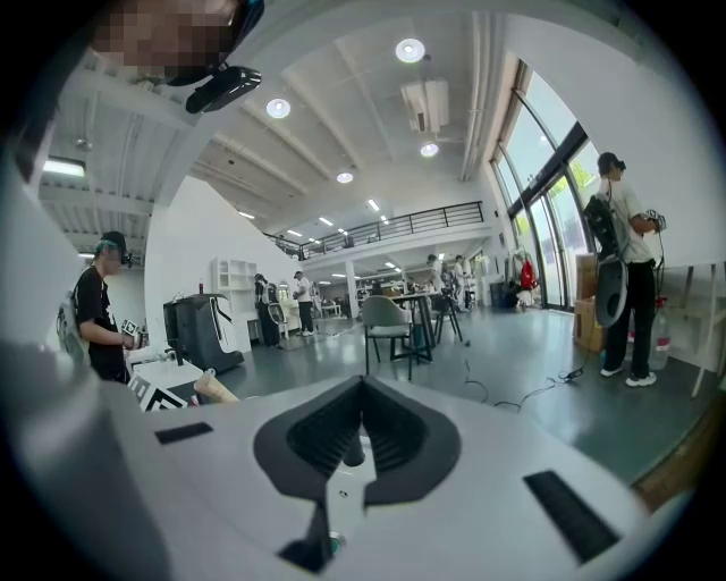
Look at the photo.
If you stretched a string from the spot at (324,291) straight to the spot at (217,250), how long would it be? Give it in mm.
5606 mm
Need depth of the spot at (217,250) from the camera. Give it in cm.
274.5 cm
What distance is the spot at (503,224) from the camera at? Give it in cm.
393.2 cm
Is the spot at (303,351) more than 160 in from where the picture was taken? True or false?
false
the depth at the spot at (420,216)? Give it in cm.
598.2 cm
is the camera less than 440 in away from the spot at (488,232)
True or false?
true
